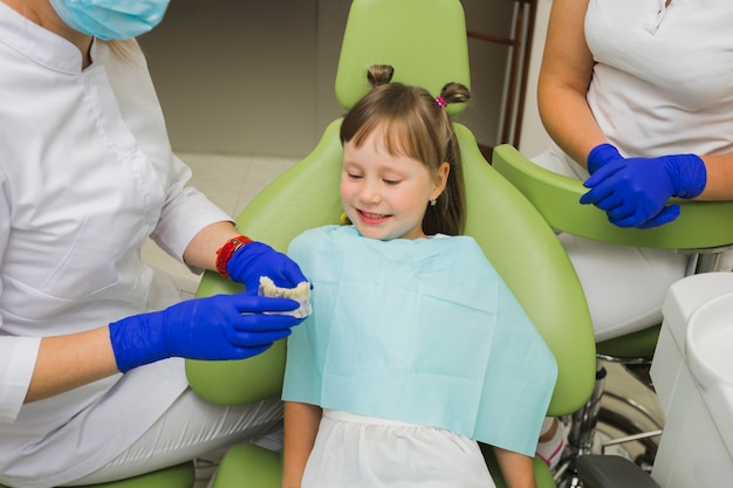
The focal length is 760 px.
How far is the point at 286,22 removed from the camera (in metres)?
3.10

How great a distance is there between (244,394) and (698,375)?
0.67 m

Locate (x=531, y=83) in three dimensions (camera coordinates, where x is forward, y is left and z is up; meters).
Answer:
(2.63, -0.57, 0.56)

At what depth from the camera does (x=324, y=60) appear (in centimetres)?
315

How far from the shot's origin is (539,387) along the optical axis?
115 cm

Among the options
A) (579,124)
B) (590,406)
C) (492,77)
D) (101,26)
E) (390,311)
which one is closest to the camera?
(101,26)

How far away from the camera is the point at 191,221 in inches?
51.1

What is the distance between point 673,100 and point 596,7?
0.71ft

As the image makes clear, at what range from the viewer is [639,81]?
4.41 ft

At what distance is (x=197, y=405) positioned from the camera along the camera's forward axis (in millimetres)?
1210

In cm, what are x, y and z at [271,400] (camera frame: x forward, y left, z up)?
(130, 16, -27)

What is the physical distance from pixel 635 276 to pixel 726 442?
1.88 feet

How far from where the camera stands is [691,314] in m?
0.91

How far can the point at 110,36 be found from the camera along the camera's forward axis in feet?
3.22

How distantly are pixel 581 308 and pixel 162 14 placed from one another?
76cm

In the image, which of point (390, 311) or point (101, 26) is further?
point (390, 311)

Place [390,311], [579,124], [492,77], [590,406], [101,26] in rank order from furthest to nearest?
[492,77] → [590,406] → [579,124] → [390,311] → [101,26]

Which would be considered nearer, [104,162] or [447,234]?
[104,162]

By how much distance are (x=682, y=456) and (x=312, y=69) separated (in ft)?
8.47

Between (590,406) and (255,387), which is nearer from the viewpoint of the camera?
(255,387)

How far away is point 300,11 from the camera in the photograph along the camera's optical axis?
3057mm

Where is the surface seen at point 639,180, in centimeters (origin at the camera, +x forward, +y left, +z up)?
(116, -42, 10)

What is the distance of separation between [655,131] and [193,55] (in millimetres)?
2300
